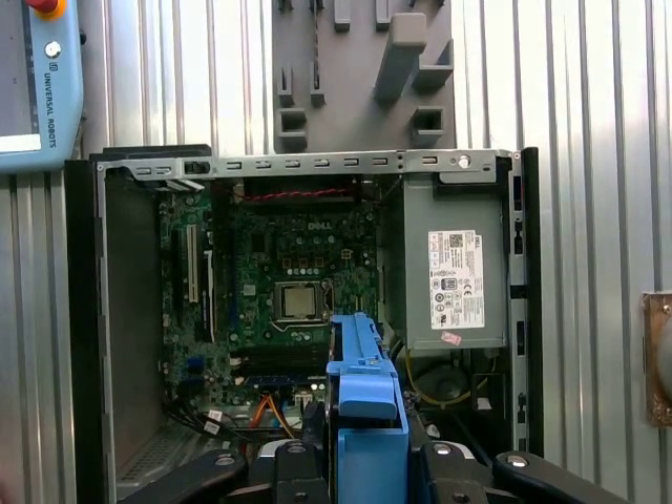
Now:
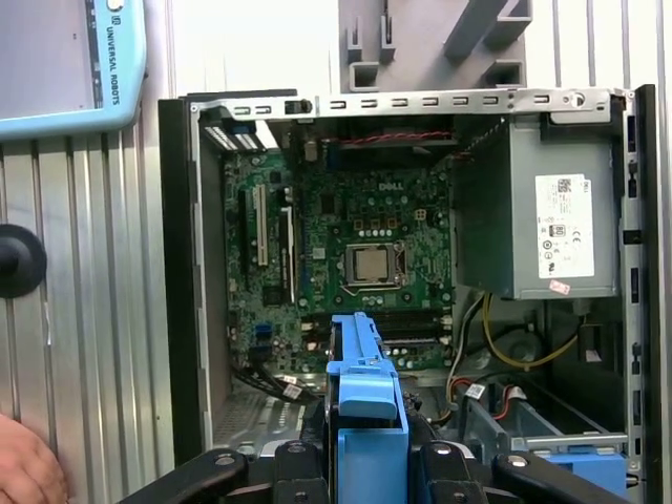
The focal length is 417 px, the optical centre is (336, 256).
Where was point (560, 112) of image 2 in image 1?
[448, 173]
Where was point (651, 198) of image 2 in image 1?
[534, 256]
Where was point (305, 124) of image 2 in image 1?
[209, 180]
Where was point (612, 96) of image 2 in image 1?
[498, 157]
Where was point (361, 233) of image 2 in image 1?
[289, 271]
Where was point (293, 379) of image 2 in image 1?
[218, 414]
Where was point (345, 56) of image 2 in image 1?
[276, 100]
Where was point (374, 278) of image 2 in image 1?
[302, 315]
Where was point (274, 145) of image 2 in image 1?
[203, 187]
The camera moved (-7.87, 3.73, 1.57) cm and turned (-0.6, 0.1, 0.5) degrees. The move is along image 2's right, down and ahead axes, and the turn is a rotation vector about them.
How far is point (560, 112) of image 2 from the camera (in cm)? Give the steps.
Match in image 1: (448, 173)
Lens distortion: small
Corrected for the turn = (448, 173) rotated by (0.6, -0.1, -0.5) degrees = (447, 168)
Disparity in x = 447 − 560 = -113 px
Pixels from centre = 447 − 336 = 111 px
Depth = (focal length × move right − pixels from centre × move ahead) ÷ disparity = (417 × (-7.87) − 111 × 1.57) ÷ (-113) = (-3281.79 − 174.27) ÷ (-113) = -3456.06 ÷ (-113) = 30.6 cm
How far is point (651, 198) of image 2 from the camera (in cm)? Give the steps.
Match in image 1: (534, 256)
Lens distortion: small
Corrected for the turn = (534, 256) rotated by (0.6, -0.1, -0.5) degrees = (533, 250)
Disparity in x = 533 − 651 = -118 px
Pixels from centre = 533 − 336 = 197 px
Depth = (focal length × move right − pixels from centre × move ahead) ÷ disparity = (417 × (-7.87) − 197 × 1.57) ÷ (-118) = (-3281.79 − 309.29) ÷ (-118) = -3591.08 ÷ (-118) = 30.4 cm
